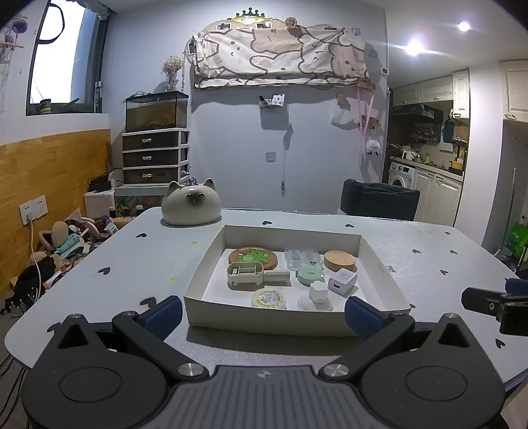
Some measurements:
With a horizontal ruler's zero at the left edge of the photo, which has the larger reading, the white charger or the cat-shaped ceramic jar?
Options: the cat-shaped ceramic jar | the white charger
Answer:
the white charger
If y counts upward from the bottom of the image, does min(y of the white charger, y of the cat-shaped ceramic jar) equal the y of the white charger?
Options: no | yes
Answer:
yes
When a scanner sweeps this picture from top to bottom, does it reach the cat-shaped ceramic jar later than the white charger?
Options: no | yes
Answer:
no
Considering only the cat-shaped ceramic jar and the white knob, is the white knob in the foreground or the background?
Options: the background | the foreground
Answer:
the foreground
